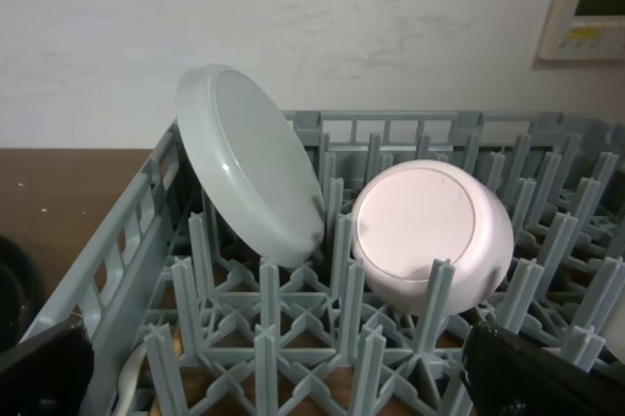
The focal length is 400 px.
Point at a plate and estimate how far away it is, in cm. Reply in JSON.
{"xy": [252, 158], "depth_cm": 28.7}
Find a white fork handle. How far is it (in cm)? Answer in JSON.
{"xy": [131, 378], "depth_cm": 25.4}
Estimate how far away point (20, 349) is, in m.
0.07
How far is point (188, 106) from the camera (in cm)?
26.7
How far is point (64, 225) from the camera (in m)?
0.45
